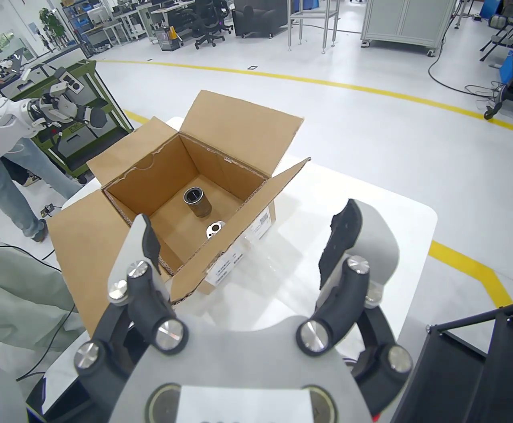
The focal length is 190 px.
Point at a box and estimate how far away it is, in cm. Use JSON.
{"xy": [239, 123], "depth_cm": 39.8}
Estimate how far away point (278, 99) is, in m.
2.064
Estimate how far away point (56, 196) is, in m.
1.680
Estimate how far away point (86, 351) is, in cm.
6.1
